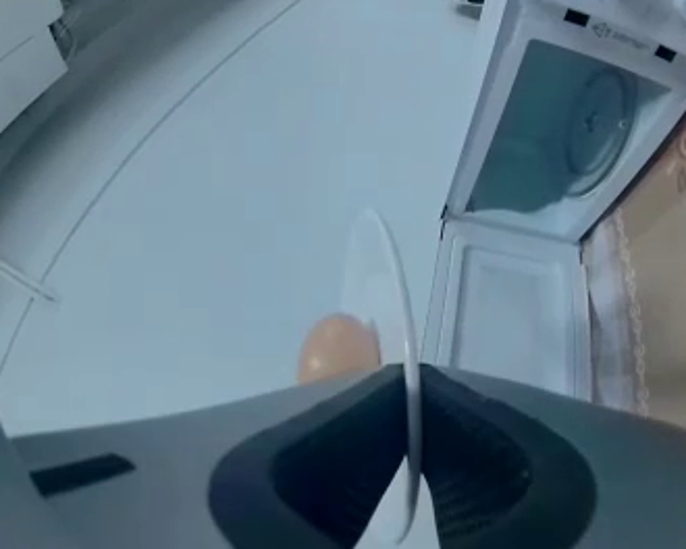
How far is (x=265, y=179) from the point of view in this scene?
99.5 centimetres

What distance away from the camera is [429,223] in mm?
880

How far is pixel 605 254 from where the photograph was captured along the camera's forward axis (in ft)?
1.22

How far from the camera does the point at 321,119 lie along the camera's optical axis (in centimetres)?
111.0

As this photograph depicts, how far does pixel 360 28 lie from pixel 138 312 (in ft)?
5.70

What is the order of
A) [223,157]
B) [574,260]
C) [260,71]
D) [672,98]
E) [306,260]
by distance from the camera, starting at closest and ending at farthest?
[672,98] → [574,260] → [306,260] → [223,157] → [260,71]

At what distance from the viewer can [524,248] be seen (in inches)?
17.36

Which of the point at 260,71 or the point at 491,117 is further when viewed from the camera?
the point at 260,71

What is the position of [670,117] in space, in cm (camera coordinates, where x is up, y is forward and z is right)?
(16.1, 20.3, 35.8)

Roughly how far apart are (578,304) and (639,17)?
15.36 inches

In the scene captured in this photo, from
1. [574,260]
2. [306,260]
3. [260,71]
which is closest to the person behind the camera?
[574,260]

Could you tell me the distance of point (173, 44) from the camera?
4.974ft

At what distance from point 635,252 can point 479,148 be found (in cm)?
25.7

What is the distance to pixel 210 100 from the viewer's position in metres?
1.22

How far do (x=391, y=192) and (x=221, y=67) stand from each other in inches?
45.31

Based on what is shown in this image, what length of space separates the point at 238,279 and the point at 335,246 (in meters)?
0.28

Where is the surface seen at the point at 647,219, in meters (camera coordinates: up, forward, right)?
(0.054, 0.283, 0.383)

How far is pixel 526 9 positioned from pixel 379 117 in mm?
987

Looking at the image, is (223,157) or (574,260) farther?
(223,157)

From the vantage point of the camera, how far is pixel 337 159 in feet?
3.32

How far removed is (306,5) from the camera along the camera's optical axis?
1662mm

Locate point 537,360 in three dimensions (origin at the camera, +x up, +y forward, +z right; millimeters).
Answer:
(-129, 382, 259)

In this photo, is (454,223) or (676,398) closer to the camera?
(676,398)
